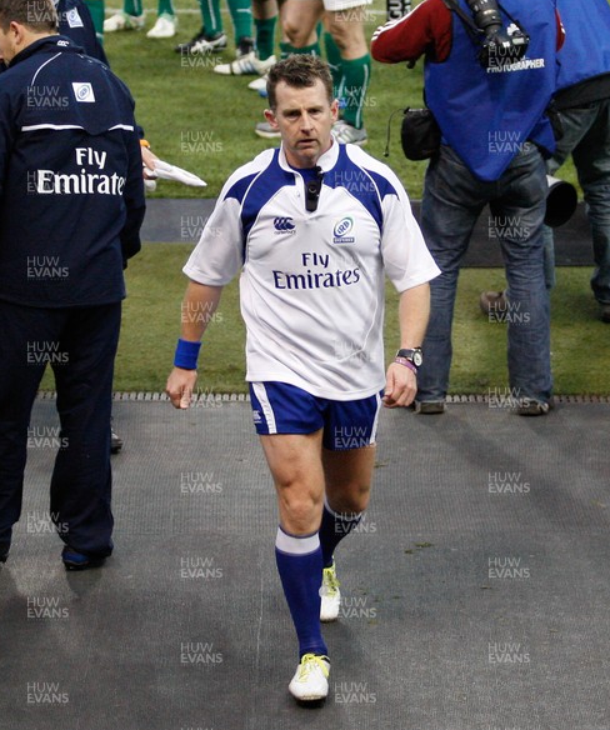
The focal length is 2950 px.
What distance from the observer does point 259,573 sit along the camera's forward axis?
11.9 metres

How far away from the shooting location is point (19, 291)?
434 inches

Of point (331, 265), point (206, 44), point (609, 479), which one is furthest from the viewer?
point (206, 44)

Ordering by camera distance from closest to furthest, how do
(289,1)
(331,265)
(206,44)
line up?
1. (331,265)
2. (289,1)
3. (206,44)

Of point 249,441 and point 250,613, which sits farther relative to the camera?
point 249,441

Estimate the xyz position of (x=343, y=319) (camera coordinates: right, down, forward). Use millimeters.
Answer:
(130, -156, 10070)

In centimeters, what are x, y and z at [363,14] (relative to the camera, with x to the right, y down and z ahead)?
(43, -259, 2181)

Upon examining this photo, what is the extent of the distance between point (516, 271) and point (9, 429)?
14.2 ft

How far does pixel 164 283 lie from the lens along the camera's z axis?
730 inches

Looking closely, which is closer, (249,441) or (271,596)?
(271,596)

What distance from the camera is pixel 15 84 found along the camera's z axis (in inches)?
421

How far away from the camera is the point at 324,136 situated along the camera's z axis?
9.84 meters

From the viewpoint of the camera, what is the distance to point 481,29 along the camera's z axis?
44.2 feet

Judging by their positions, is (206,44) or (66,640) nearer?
(66,640)

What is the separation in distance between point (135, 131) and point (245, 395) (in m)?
4.18

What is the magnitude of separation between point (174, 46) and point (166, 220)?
9.22 m

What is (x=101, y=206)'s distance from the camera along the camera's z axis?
36.6 ft

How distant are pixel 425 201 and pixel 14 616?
14.5ft

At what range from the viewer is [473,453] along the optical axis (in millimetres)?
14165

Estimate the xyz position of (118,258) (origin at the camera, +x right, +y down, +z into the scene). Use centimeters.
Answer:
(-72, -41, 1141)

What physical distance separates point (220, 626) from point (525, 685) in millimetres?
1386

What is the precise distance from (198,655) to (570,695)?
1.44 meters

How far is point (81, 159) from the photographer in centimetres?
1095
